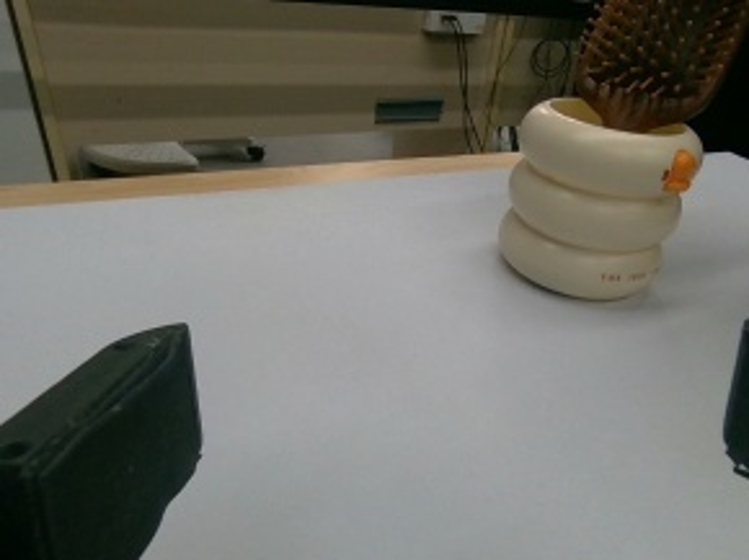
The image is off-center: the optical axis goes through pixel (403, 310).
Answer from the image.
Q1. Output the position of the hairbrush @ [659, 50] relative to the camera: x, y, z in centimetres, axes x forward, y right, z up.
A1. [30.2, 13.9, 14.1]

